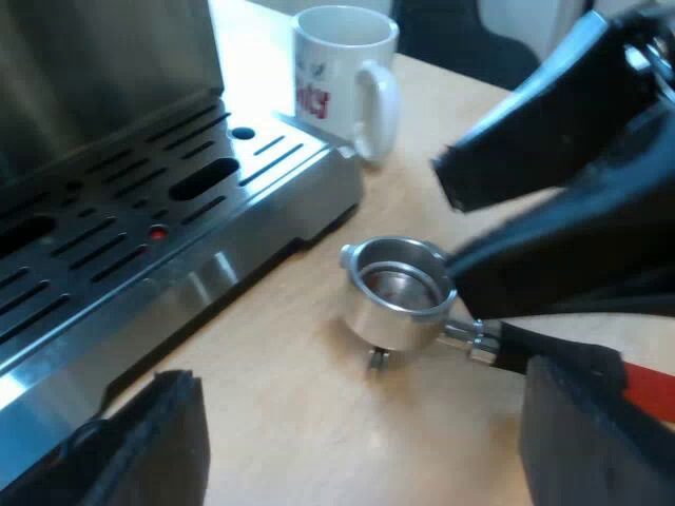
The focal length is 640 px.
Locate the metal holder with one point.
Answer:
[399,292]

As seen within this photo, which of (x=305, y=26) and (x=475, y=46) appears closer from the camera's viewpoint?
(x=305, y=26)

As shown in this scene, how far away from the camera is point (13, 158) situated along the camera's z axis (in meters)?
0.369

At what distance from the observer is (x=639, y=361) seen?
1.264ft

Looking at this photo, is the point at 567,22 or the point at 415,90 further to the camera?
the point at 567,22

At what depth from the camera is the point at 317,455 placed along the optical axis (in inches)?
12.65

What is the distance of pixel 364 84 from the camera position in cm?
48.1

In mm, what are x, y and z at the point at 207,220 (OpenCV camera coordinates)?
(-79, -28, 365)

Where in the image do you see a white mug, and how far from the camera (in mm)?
(348,72), 480 mm

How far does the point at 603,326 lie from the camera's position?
40.5 centimetres

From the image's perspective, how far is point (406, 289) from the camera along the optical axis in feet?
1.147

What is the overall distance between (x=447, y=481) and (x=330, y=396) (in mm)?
75

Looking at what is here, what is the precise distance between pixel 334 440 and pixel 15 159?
0.242 meters

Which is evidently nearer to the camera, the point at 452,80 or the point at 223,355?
the point at 223,355

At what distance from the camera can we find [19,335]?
29.2 centimetres

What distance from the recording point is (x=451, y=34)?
1.131 metres

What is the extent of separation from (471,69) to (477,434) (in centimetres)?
89.2

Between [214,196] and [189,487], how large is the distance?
0.291m

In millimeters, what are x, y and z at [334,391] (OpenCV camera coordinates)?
(-6, 67, 351)
